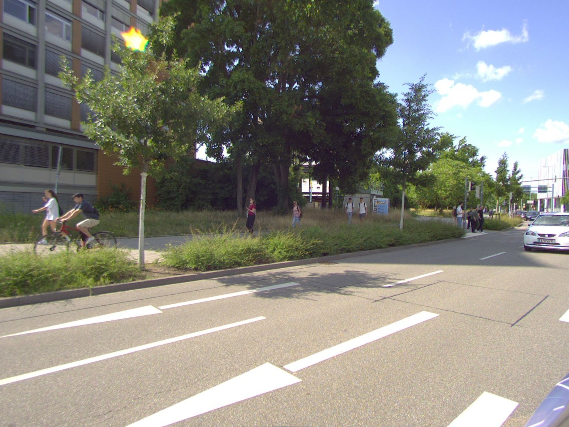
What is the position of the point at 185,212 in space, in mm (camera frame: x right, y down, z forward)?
(-6236, -47, 22265)

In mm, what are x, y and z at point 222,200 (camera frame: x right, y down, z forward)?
(-5620, -1111, 32054)

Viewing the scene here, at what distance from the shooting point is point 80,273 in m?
6.53

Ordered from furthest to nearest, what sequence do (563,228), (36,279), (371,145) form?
(371,145)
(563,228)
(36,279)

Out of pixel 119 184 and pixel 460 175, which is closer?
pixel 119 184

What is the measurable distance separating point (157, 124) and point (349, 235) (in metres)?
7.05

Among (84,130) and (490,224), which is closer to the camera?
(84,130)

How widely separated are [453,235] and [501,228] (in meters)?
11.7

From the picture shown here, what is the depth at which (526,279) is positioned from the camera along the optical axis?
7.77 meters

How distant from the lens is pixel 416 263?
9897 mm

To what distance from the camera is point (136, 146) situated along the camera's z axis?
7.41 m

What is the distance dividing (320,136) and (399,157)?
16.2 feet

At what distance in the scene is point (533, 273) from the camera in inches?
330

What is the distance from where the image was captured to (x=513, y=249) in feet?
44.6

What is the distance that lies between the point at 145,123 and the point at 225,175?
967 inches

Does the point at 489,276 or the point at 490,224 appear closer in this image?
the point at 489,276

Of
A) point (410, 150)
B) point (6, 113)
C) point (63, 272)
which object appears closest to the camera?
point (63, 272)

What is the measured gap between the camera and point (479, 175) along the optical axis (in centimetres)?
4726

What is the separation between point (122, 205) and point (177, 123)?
17220 millimetres

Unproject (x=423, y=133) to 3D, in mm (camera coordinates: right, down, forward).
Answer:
(5755, -3173, 14638)

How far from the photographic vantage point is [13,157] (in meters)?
18.9

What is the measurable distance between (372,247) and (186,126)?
26.0 feet

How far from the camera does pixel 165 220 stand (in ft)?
57.9
